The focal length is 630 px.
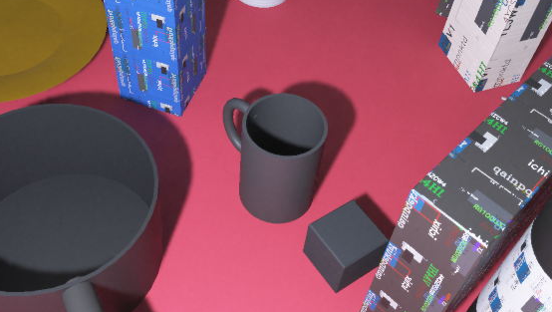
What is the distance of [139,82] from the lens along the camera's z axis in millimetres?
625

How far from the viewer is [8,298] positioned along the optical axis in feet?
1.387

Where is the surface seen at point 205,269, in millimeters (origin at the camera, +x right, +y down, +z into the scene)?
(-60, 97, 546)

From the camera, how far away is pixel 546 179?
395mm

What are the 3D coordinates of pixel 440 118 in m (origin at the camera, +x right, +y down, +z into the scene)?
(0.176, -0.040, 0.674)

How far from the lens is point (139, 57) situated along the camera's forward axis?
0.597 meters

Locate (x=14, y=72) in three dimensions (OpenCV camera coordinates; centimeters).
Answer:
(-27.2, -8.7, 66.3)

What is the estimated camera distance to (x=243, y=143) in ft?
1.720

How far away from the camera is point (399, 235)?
420mm

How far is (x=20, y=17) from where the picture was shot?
71.3 centimetres

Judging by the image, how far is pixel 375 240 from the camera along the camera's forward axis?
20.47 inches

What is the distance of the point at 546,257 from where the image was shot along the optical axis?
391mm

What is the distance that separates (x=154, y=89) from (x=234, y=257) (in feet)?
0.621
